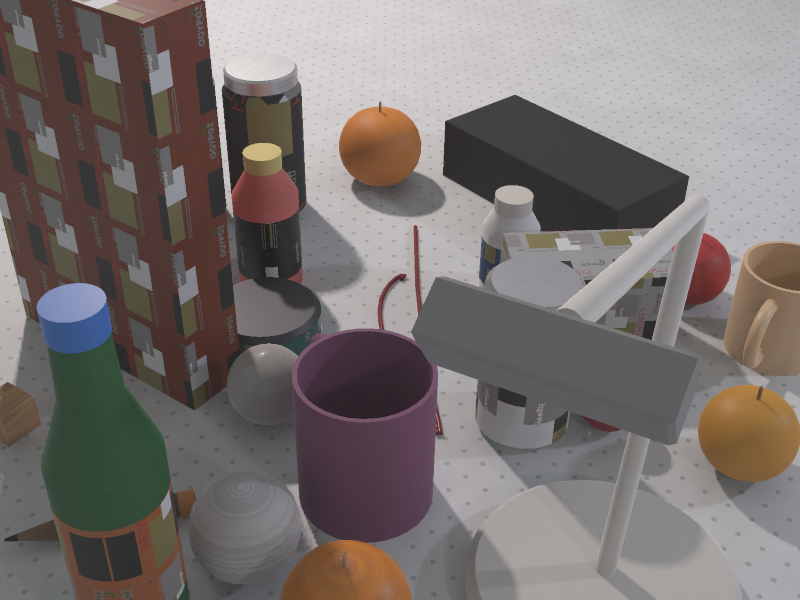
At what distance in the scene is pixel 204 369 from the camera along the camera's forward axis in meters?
0.74

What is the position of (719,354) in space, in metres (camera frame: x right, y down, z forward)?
(0.248, 0.042, 0.813)

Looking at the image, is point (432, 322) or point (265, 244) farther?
point (265, 244)

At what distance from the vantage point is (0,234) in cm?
93.9

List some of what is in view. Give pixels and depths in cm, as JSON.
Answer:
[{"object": "box", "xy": [121, 178], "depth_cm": 66.8}]

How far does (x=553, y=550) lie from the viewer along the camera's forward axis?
0.63 m

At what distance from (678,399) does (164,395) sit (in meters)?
0.52

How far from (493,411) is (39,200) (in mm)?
351

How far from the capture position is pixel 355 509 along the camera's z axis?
2.095 feet

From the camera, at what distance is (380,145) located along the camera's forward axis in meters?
0.97

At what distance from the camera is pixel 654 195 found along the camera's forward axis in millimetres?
896

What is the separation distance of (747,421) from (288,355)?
0.31 m

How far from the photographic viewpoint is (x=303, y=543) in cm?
65.5

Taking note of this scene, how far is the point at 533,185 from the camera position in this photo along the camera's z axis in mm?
940

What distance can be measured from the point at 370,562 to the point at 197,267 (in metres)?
0.24

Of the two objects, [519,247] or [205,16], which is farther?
[519,247]

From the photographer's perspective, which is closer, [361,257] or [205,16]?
[205,16]

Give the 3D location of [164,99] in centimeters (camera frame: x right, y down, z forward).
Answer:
(-13.9, -11.8, 61.8)
